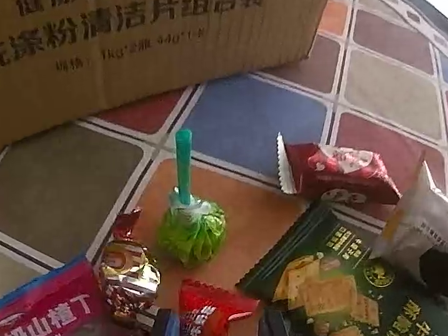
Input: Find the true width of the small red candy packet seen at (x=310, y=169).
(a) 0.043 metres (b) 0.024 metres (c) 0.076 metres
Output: b
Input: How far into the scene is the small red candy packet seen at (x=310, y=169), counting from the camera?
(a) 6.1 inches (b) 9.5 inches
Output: a
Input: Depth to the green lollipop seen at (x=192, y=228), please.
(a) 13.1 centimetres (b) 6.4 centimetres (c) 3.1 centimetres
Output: a
